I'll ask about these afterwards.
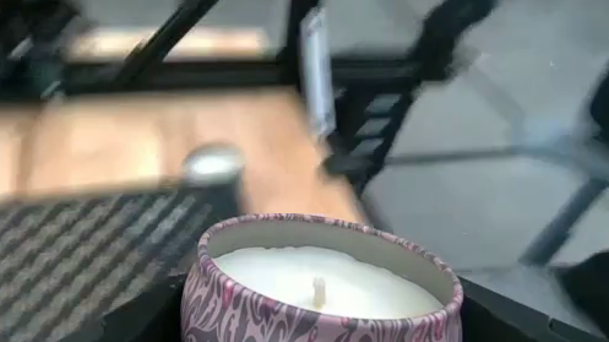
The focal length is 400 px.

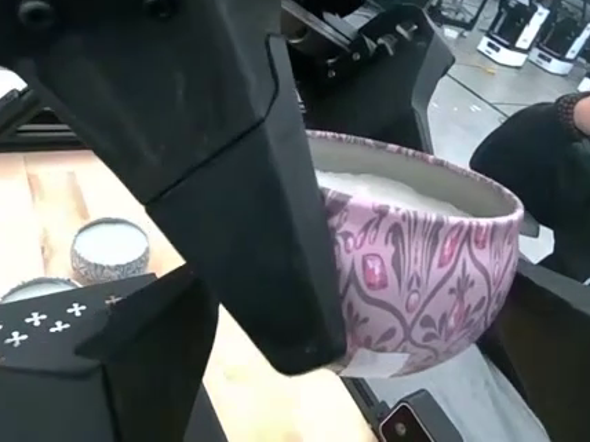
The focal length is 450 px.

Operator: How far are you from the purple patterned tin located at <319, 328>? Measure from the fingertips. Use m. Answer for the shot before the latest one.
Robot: 0.041 m
